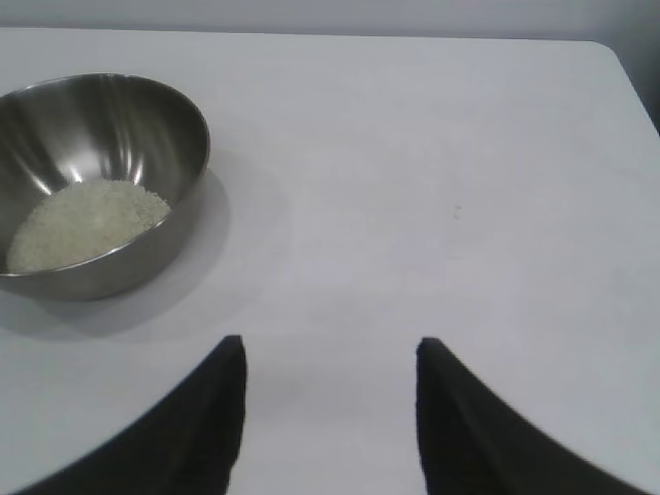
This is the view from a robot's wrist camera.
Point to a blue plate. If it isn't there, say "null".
null
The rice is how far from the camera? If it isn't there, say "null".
426 mm
